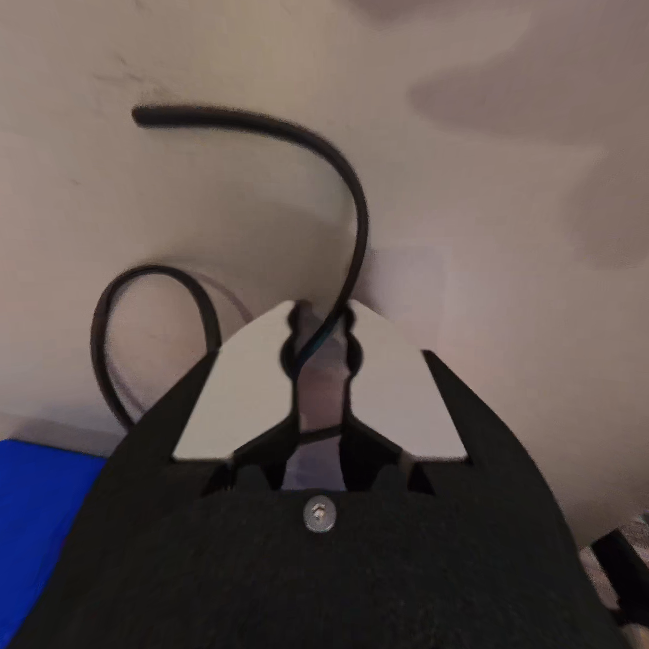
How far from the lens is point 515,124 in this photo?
10.7 cm

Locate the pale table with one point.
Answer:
(491,316)

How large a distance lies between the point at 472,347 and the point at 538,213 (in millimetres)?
71

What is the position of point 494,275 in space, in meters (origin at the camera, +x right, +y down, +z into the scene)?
(0.084, -0.024, 0.135)

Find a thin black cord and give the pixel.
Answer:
(360, 199)

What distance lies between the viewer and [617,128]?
0.106 meters

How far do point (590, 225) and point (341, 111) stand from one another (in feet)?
0.396

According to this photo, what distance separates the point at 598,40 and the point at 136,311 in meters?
0.228

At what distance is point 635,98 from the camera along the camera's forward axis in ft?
0.334

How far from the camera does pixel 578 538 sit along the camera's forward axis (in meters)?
0.233

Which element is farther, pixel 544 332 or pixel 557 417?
pixel 557 417

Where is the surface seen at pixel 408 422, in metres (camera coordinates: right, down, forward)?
(0.021, 0.025, 0.070)

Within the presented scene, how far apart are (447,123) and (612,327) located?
137 millimetres

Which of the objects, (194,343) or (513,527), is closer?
(513,527)

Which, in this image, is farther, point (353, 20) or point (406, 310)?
point (406, 310)

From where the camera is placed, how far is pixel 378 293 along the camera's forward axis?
0.142 m

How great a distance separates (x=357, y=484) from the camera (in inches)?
8.03

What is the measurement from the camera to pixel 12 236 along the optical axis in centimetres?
13.5

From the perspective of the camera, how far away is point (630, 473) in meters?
0.194
